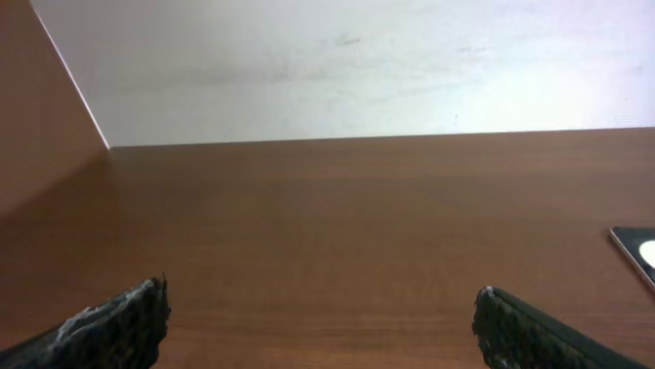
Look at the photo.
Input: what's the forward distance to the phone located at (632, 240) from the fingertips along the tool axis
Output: 20.7 cm
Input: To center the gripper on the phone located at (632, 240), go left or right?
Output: right
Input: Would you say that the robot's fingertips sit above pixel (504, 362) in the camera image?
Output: yes
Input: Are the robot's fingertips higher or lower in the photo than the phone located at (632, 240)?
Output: lower
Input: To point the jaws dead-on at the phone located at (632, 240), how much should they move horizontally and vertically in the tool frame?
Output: right 31.2 cm, down 12.6 cm
